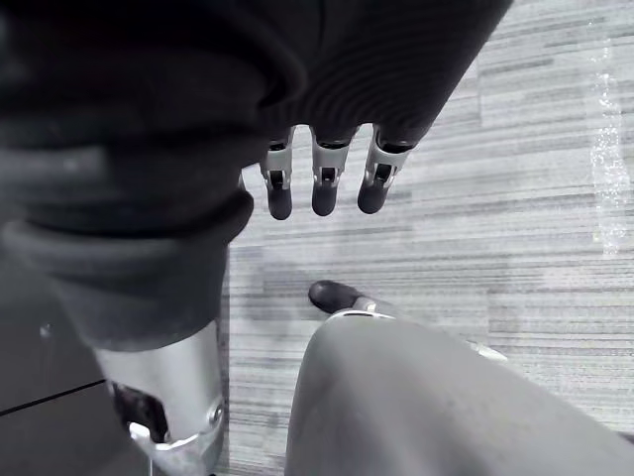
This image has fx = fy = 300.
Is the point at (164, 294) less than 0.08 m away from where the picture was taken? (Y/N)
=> Y.
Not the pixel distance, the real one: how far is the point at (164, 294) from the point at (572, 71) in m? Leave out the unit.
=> 0.782
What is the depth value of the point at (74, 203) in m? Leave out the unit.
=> 0.041
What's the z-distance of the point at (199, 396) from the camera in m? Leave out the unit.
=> 0.074
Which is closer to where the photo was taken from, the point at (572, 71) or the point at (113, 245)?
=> point at (113, 245)
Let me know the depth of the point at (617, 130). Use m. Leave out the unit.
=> 0.517
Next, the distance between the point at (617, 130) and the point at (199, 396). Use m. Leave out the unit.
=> 0.771
